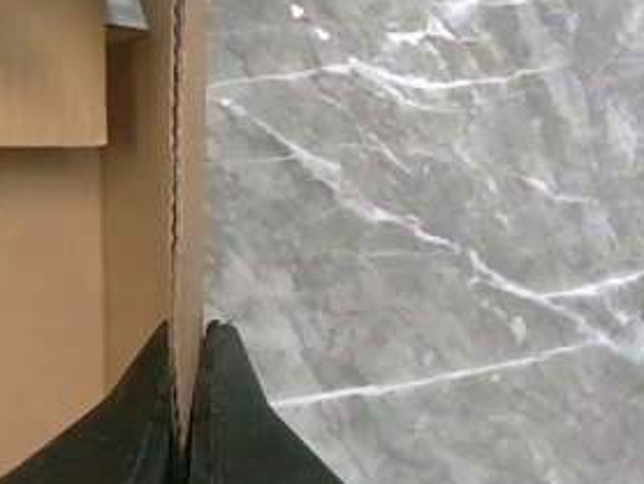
Depth estimate for the point at 501,418, please. [centimeters]
Approx. 32.7 cm
Depth estimate for the point at 369,156, please. [centimeters]
Approx. 29.8 cm
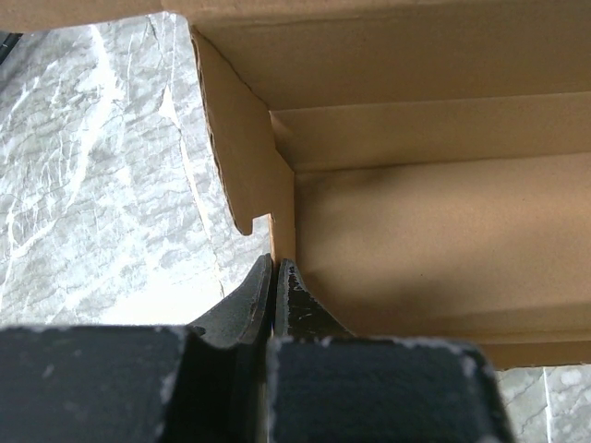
Depth estimate for the point at 370,60, please. [centimeters]
Approx. 10.9 cm
Depth estimate for the point at 16,258, please. [centimeters]
Approx. 20.3 cm
